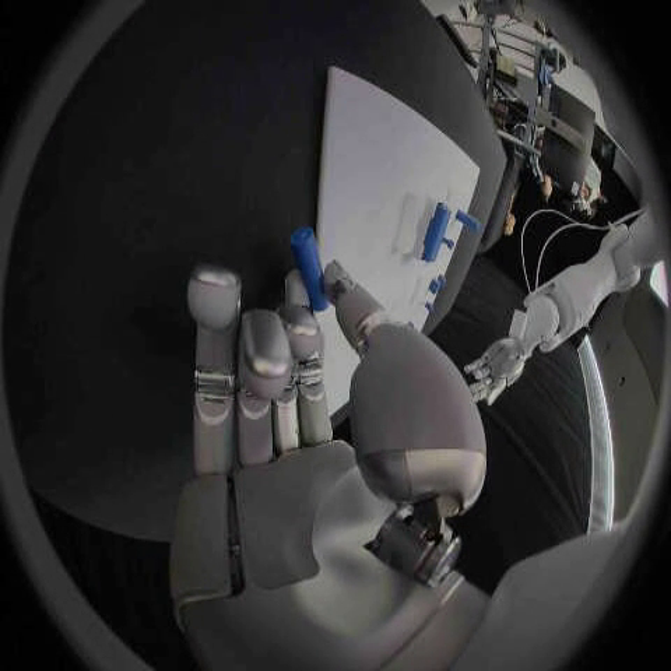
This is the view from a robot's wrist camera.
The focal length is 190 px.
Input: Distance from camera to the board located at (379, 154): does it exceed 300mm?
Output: no
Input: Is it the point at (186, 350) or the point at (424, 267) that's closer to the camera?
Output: point at (186, 350)
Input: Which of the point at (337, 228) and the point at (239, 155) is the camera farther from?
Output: point at (337, 228)
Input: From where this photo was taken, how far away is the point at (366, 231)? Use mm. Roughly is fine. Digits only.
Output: 157
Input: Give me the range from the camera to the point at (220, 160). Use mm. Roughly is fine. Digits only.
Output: 68
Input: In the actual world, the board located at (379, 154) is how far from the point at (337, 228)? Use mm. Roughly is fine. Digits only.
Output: 59
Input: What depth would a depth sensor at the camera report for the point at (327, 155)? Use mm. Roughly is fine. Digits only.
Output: 97
